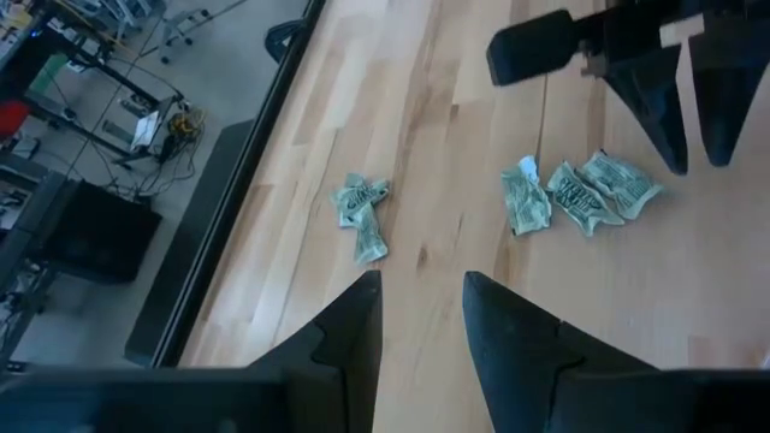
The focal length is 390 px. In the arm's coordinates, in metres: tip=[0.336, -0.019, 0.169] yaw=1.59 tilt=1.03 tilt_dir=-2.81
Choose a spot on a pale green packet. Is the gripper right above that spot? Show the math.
Pale green packet: pixel (527, 205)
Going straight down, the gripper lands at: (536, 391)
Offset right in the picture ≈ 0.021 m, ignoring height (the point only appears left of the landing spot because of the viewpoint)
Offset up in the picture ≈ 0.121 m
Picture right, in the arm's axes = (cos(yaw), sin(yaw)) = (cos(1.59), sin(1.59)) = (-0.019, 1.000)
Picture up, in the arm's axes = (-sin(yaw), cos(yaw)) = (-1.000, -0.019)
Move = offset right * picture right + offset up * picture up = 0.021 * (-0.019, 1.000) + 0.121 * (-1.000, -0.019) = (-0.121, 0.019) m
New position = tip + move = (0.336, -0.019) + (-0.121, 0.019) = (0.215, 0.000) m
Distance to move = sqrt((-0.121)^2 + 0.019^2) = 0.122 m
Lined up (within 0.02 m)? 0.122 >= 0.02, so no
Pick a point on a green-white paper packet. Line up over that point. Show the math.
Green-white paper packet: pixel (579, 199)
Going straight down, the gripper lands at: (536, 391)
Offset right in the picture ≈ 0.055 m
Offset up in the picture ≈ 0.112 m
Picture right, in the arm's axes = (cos(yaw), sin(yaw)) = (cos(1.59), sin(1.59)) = (-0.019, 1.000)
Picture up, in the arm's axes = (-sin(yaw), cos(yaw)) = (-1.000, -0.019)
Move = offset right * picture right + offset up * picture up = 0.055 * (-0.019, 1.000) + 0.112 * (-1.000, -0.019) = (-0.113, 0.053) m
New position = tip + move = (0.336, -0.019) + (-0.113, 0.053) = (0.223, 0.034) m
Distance to move = sqrt((-0.113)^2 + 0.053^2) = 0.125 m
Lined up to begin with (within 0.02 m)? 0.125 >= 0.02, so no
